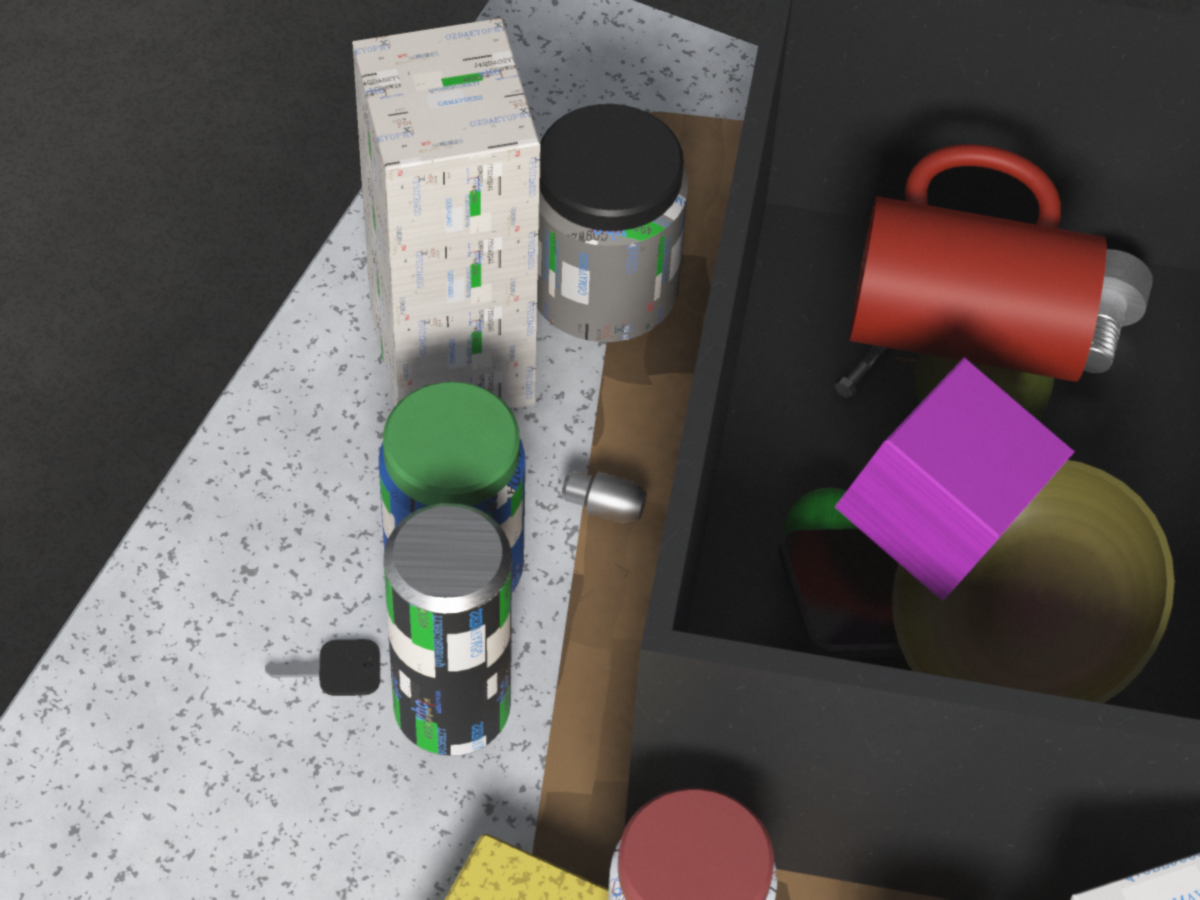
Relative to the camera, the block located at 953,478 sits at a depth of 3.6 ft.
The scene depth at the box located at 450,208 is 3.8 ft.
The box located at 450,208 lies at a distance from the mug located at 979,276 of about 0.8 ft.
